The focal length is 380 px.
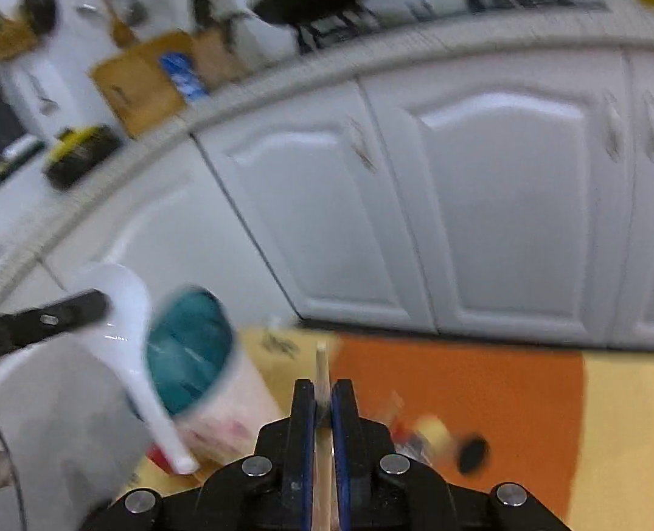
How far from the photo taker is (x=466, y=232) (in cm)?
70.4

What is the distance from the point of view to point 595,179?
495 millimetres

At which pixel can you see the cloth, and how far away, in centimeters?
(555,412), 25.0 centimeters

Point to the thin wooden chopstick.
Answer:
[322, 370]

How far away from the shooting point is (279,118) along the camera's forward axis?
712 millimetres

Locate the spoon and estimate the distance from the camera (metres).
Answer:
[135,351], 0.205 metres

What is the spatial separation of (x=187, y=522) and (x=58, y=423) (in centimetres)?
74.4

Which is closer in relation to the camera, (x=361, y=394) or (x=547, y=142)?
(x=361, y=394)

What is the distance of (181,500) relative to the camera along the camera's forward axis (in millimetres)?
66

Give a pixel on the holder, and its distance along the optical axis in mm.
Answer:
[196, 370], 331 mm

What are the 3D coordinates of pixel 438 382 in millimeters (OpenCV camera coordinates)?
(104, 106, 322)

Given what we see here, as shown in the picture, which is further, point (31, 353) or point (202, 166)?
point (202, 166)

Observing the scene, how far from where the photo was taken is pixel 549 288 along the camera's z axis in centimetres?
68.7

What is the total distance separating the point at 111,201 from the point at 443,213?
2.180 feet

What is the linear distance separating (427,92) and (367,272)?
1.575 feet

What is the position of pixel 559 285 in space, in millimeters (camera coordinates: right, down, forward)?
(480, 32, 670)

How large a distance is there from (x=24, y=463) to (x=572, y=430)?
854 mm

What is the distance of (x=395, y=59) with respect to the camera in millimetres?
517

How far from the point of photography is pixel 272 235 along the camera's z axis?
3.214 feet

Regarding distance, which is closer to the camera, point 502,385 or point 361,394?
point 502,385

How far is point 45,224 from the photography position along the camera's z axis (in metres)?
0.54
